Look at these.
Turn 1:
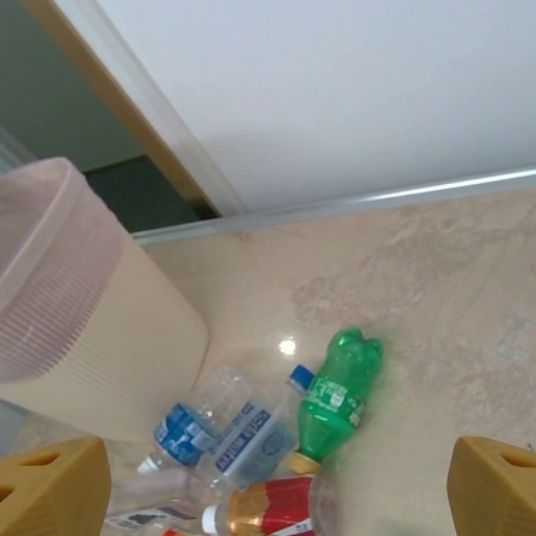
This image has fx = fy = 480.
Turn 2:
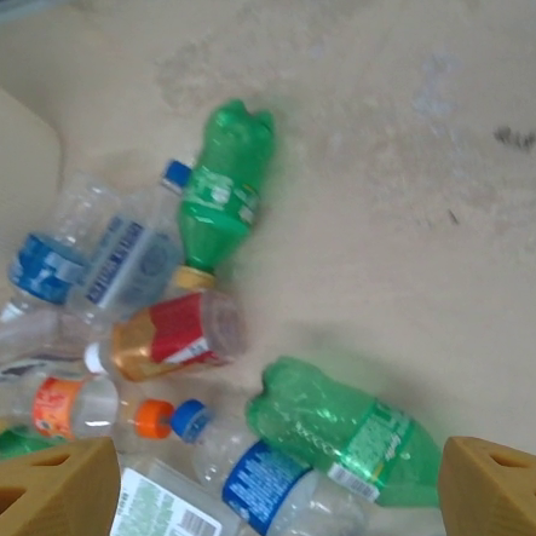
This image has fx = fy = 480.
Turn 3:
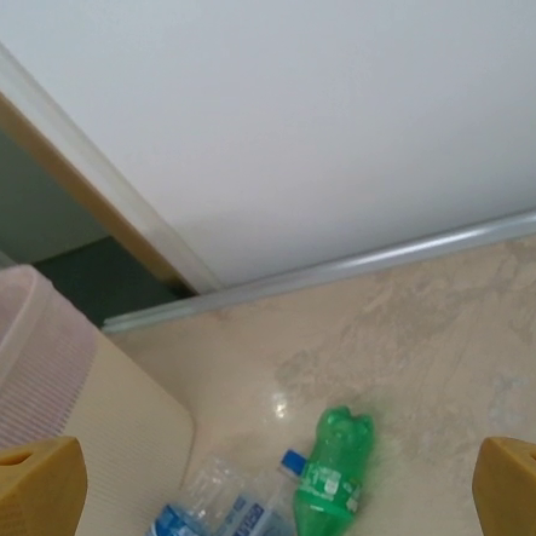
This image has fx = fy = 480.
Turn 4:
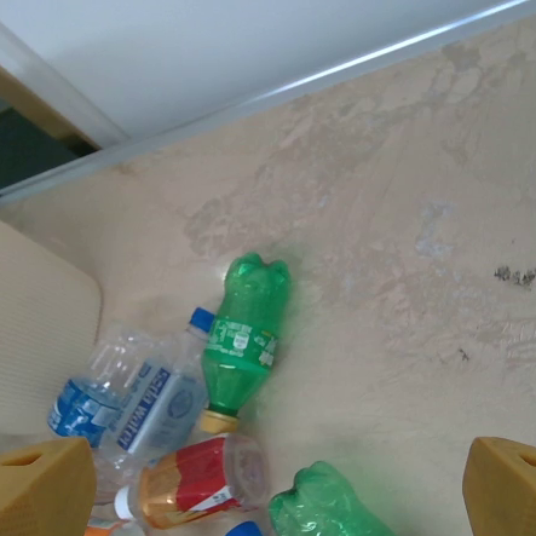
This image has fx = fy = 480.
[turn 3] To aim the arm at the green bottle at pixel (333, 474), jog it 0.052 meters to the right and 0.293 meters down.
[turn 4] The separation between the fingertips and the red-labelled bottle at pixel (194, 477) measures 0.302 meters.
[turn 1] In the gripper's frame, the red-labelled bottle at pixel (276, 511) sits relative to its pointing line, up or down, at 0.302 meters down.
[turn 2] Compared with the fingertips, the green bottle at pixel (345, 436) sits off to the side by 0.040 meters to the right.
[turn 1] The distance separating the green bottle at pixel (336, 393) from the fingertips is 0.392 meters.
